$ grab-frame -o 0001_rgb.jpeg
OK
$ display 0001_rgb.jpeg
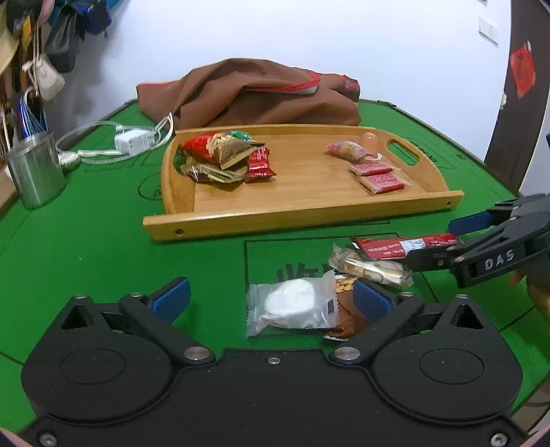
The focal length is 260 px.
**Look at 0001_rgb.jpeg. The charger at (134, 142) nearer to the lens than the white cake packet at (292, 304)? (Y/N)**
N

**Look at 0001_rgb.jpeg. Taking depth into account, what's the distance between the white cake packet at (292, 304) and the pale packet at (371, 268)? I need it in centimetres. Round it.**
7 cm

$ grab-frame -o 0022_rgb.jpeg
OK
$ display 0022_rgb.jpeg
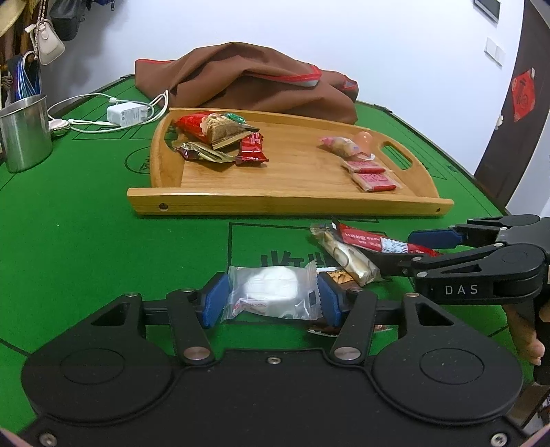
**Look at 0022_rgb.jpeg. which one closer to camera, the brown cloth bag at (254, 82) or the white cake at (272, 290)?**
That's the white cake.

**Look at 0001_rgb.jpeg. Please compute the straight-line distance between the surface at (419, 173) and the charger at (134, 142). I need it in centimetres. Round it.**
approx 45 cm

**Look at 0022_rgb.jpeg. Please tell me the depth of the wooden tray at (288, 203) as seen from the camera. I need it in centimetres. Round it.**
Depth: 23 cm.

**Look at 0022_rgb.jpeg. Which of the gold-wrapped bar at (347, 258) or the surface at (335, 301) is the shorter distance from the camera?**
The surface at (335, 301) is nearer the lens.

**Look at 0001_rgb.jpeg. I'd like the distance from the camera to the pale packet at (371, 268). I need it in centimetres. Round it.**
19 cm.

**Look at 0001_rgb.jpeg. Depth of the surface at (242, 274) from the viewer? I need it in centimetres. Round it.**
Roughly 20 cm from the viewpoint.

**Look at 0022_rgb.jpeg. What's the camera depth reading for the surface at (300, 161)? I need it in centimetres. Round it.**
It's 32 cm away.

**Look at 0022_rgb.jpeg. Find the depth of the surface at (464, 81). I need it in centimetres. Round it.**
Depth: 82 cm.

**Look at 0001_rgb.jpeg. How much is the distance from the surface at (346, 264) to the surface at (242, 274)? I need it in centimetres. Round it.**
About 8 cm, straight-line.

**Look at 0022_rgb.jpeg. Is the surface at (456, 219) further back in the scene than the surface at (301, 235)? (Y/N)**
Y

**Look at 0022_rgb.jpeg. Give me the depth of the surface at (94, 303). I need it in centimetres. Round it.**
About 13 cm from the camera.

